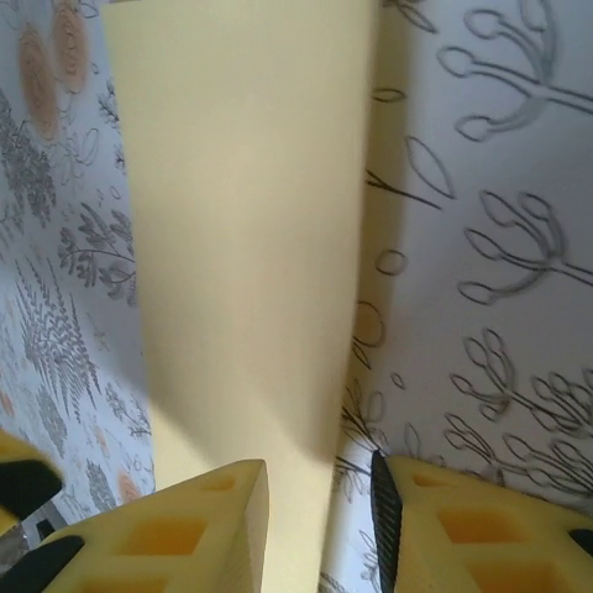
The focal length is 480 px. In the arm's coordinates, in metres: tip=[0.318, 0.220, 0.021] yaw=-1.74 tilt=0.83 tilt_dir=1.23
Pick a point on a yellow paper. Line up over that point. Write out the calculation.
Yellow paper: pixel (243, 105)
Where the gripper would land: (360, 456)
Error right in the image ≈ -0.029 m
Error up in the image ≈ 0.069 m
Image right, in the arm's axes = (cos(yaw), sin(yaw)) = (cos(-1.74), sin(-1.74)) = (-0.168, -0.986)
Image up, in the arm's axes = (-sin(yaw), cos(yaw)) = (0.986, -0.168)
Move = error right * image right + error up * image up = -0.029 * (-0.168, -0.986) + 0.069 * (0.986, -0.168) = (0.073, 0.017) m
New position = tip + move = (0.318, 0.220) + (0.073, 0.017) = (0.391, 0.237) m
Distance to move = sqrt(0.073^2 + 0.017^2) = 0.075 m
Lined up before moving (within 0.02 m)? 0.075 >= 0.02, so no
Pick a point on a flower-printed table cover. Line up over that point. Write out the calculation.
Flower-printed table cover: pixel (531, 340)
Where the gripper would land: (360, 456)
Error right in the image ≈ 0.032 m
Error up in the image ≈ 0.035 m
Image right, in the arm's axes = (cos(yaw), sin(yaw)) = (cos(-1.74), sin(-1.74)) = (-0.168, -0.986)
Image up, in the arm's axes = (-sin(yaw), cos(yaw)) = (0.986, -0.168)
Move = error right * image right + error up * image up = 0.032 * (-0.168, -0.986) + 0.035 * (0.986, -0.168) = (0.029, -0.037) m
New position = tip + move = (0.318, 0.220) + (0.029, -0.037) = (0.347, 0.183) m
Distance to move = sqrt(0.029^2 + (-0.037)^2) = 0.047 m
Lined up before moving (within 0.02 m)? 0.047 >= 0.02, so no
